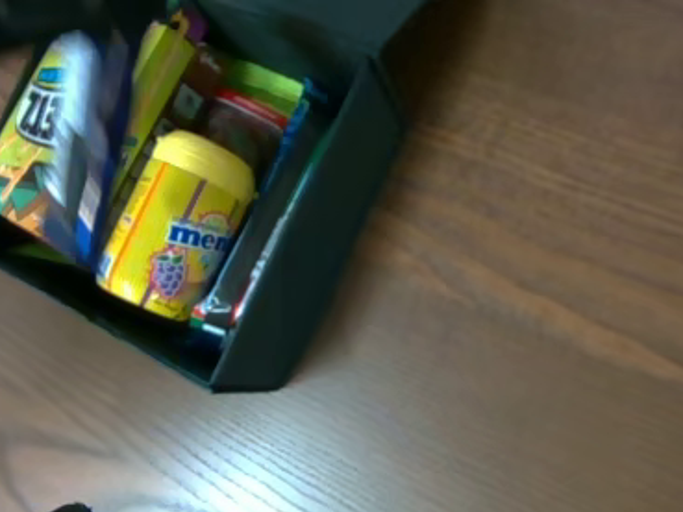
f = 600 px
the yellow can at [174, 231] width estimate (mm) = 55
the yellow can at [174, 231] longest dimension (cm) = 9.1
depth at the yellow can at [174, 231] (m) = 0.306
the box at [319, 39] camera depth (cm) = 30.0
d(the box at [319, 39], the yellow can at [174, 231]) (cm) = 12.1
